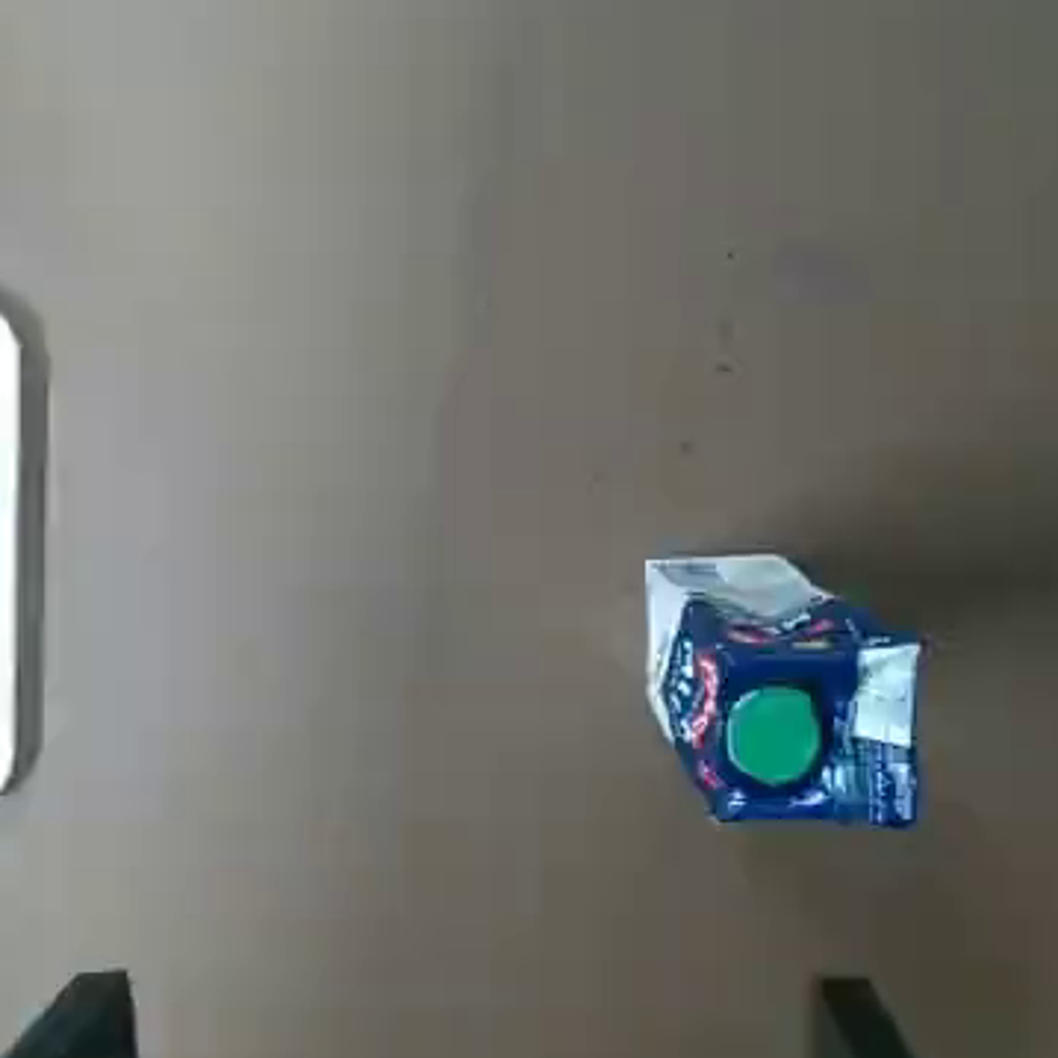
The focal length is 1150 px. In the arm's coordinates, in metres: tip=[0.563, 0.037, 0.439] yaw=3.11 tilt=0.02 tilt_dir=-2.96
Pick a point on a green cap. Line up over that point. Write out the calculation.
Green cap: at (773, 738)
Where the gripper would land: (515, 599)
Error right in the image ≈ 0.094 m
Error up in the image ≈ -0.027 m
Image right, in the arm's axes = (cos(yaw), sin(yaw)) = (cos(3.11), sin(3.11)) = (-1.000, 0.032)
Image up, in the arm's axes = (-sin(yaw), cos(yaw)) = (-0.032, -1.000)
Move = error right × image right + error up × image up = 0.094 × (-1.000, 0.032) + (-0.027) × (-0.032, -1.000) = (-0.093, 0.030) m
Target = tip + move = (0.563, 0.037) + (-0.093, 0.030) = (0.470, 0.067) m
Distance to move = √((-0.093)² + 0.030²) = 0.098 m
Already lined up (within 0.02 m)? 0.098 ≥ 0.02, so no
